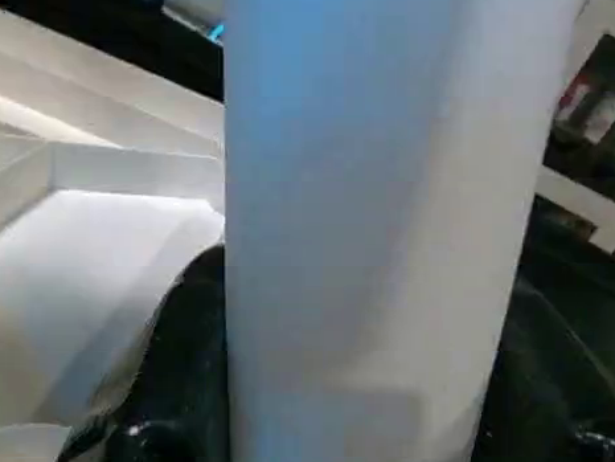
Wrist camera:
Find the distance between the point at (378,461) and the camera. 7.9cm
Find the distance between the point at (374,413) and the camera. 7.5cm
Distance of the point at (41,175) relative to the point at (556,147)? 100.0cm
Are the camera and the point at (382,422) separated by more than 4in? No
